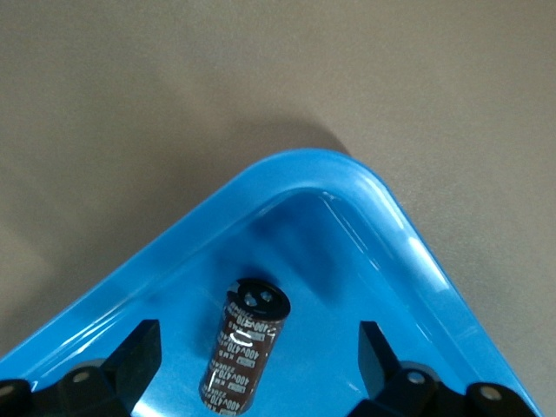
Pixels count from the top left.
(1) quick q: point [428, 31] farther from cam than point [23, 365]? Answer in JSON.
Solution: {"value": false}
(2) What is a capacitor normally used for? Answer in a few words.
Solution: Storing electrical charge
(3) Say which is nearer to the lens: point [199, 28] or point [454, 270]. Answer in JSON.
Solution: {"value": "point [199, 28]"}
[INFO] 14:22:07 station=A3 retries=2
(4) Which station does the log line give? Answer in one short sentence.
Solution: The log line gives station A3.
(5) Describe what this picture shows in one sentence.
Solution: A dark cylindrical capacitor with pale printing lies in a glossy blue tray on a greyish-brown surface, with two black gripper fingers at the bottom edge.
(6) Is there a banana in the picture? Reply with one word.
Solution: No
